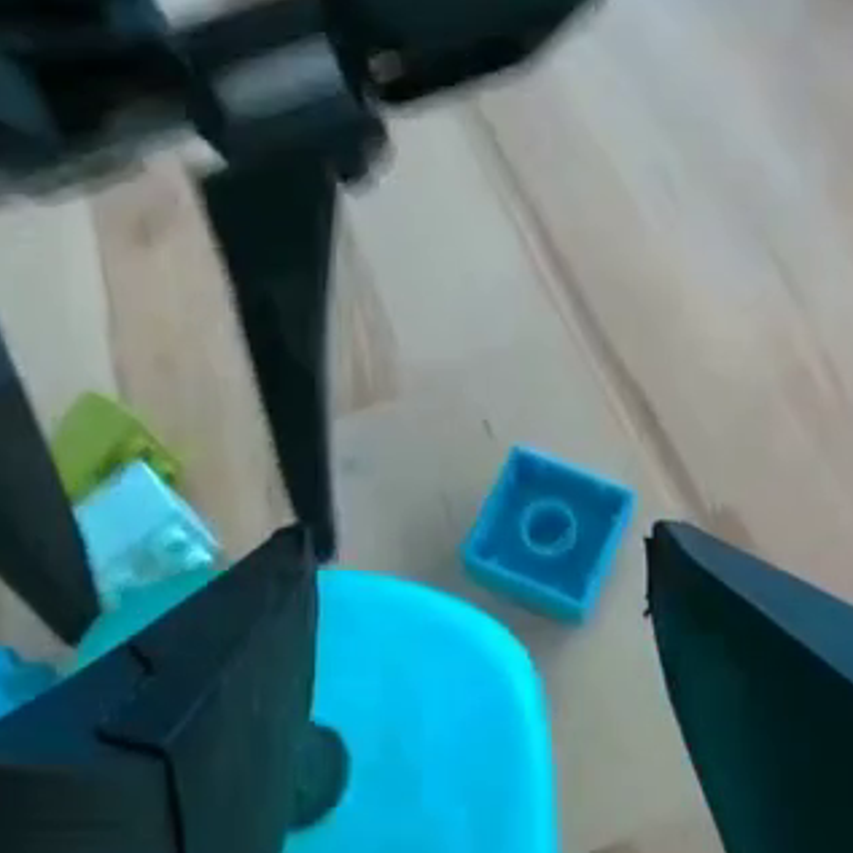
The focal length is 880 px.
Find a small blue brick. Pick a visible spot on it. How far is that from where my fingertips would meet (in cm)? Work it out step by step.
Where the fingertips would meet: at (503, 579), depth ~ 10.9 cm
Small blue brick: at (558, 512), depth ~ 21.2 cm
Forward = object depth - fingertip depth = 21.2 - 10.9 = 10.3 cm
Right of the fingertips ~ 2.3 cm
Down from the fingertips ~ 0.1 cm
Distance = sqrt(forward**2 + right**2 + down**2) = sqrt(10.3**2 + 2.3**2 + 0.1**2) = 10.6 cm
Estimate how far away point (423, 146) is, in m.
0.30
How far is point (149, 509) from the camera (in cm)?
21.8
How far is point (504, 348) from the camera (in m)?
0.26
